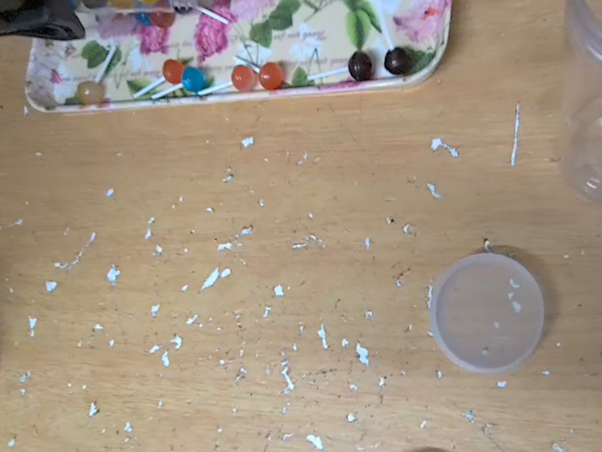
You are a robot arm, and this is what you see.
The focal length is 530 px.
[request] The lid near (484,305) wider than 8.3 centimeters?
[reply] no
[request] right or left: to end up in the horizontal centre of the frame, which way does the lid move?
[reply] left
